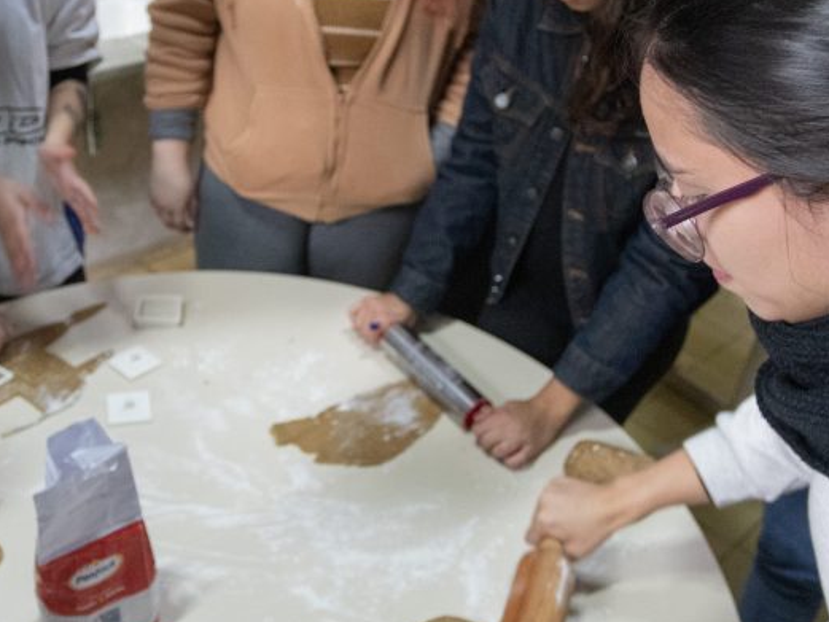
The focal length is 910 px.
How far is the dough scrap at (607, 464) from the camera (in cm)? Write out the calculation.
Edge pixels: (570, 450), (644, 468)
Actual span ≈ 11.1 cm
Span in pixels = √((644 − 570)² + (468 − 450)²) = 76 px
Distance from the camera = focal length × actual span / span in pixels = 910 × 11.1 / 76 = 132.9 cm
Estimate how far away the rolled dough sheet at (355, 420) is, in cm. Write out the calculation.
Edge pixels: (276, 446), (423, 394)
Actual span ≈ 23.9 cm
Span in pixels = √((423 − 276)² + (446 − 394)²) = 156 px
Distance from the camera = focal length × actual span / span in pixels = 910 × 23.9 / 156 = 139.4 cm
